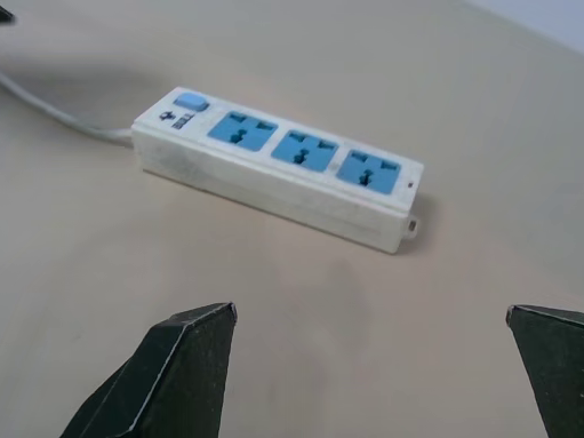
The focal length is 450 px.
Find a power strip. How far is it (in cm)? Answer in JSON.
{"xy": [345, 188], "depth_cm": 26.1}
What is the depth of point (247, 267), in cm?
25.3
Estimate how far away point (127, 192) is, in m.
0.274
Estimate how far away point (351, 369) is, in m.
0.222
